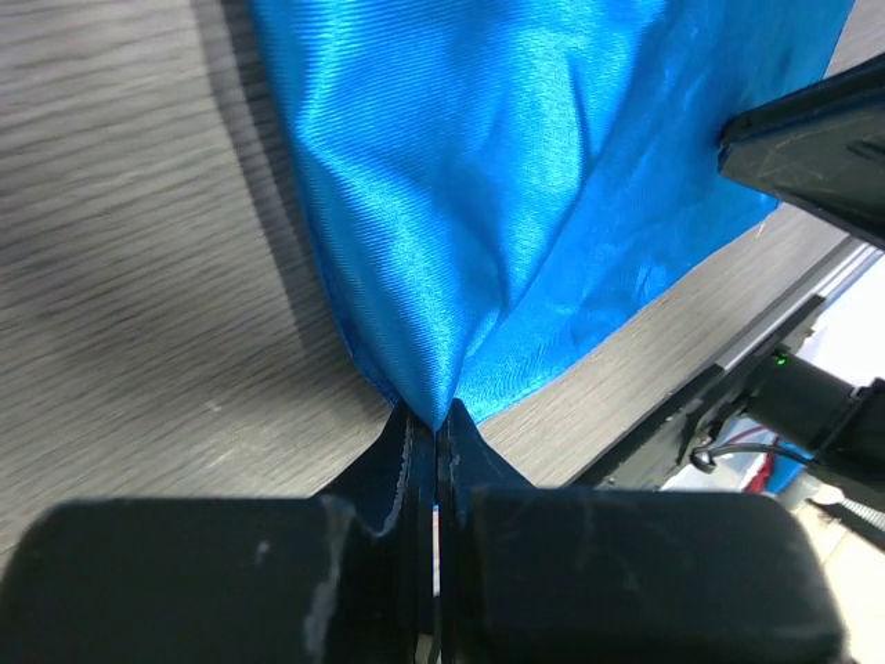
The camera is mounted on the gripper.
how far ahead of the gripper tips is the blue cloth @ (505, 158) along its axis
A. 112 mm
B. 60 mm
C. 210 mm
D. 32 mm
D
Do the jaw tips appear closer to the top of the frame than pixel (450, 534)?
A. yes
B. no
A
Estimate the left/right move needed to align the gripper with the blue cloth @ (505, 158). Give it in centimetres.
Right 1.8 cm
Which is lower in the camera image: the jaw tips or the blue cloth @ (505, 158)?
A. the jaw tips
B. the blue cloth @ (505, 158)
A
